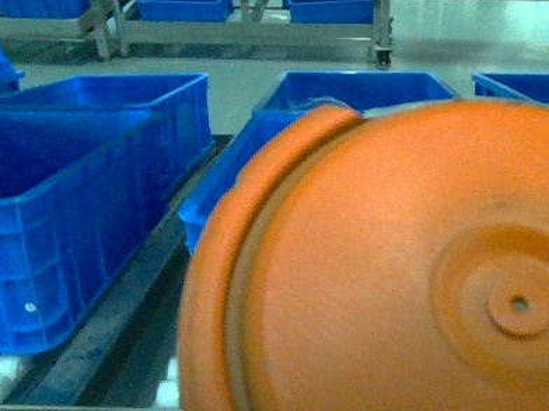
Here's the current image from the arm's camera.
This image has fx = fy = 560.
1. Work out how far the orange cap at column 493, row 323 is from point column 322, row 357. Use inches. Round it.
About 1 in
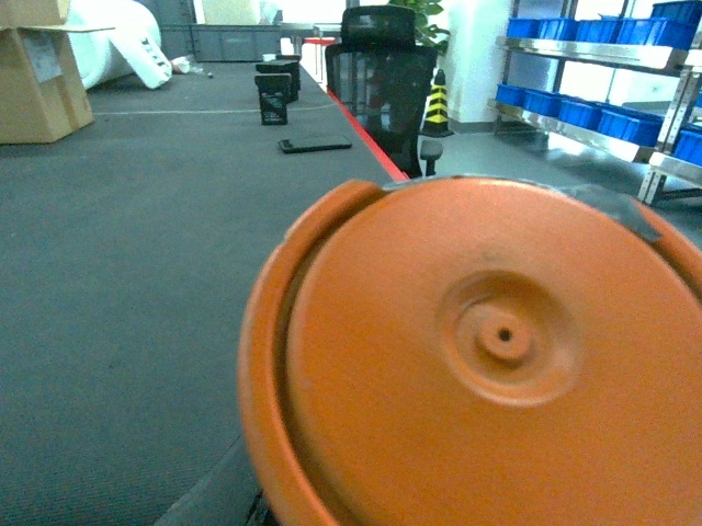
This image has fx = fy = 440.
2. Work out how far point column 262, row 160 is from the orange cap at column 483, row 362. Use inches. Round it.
About 38 in
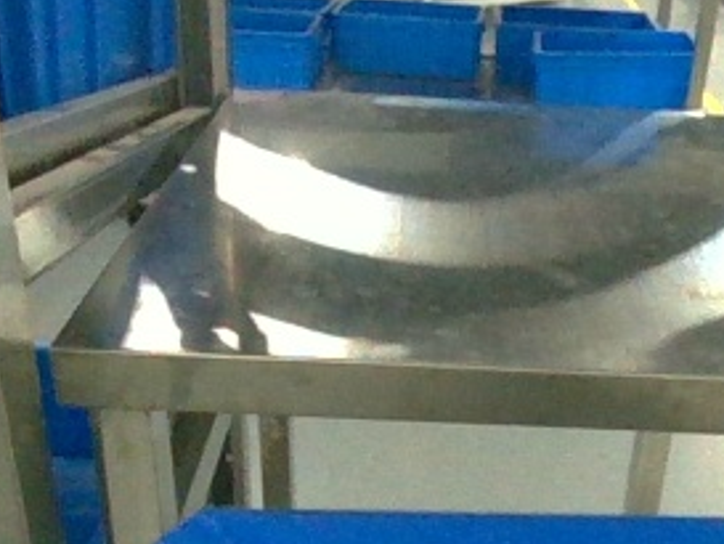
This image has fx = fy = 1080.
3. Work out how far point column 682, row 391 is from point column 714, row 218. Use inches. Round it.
About 12 in
